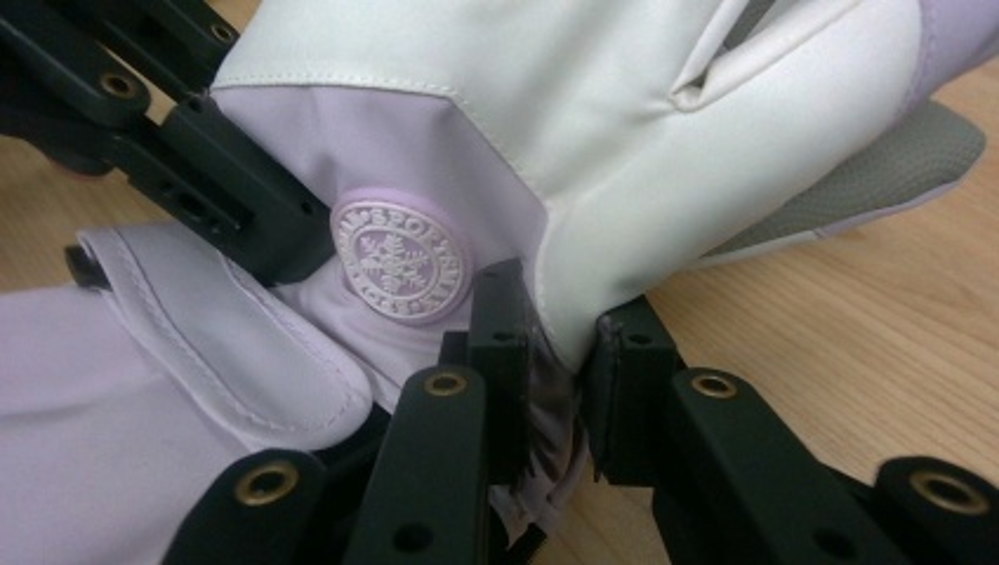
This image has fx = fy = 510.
Does a tool sliding straight from the round snowflake badge to the glove move toward the image's left edge? no
If a visual-servo error is the round snowflake badge's pixel position minus the glove's, does the x part of that error point right or left? left
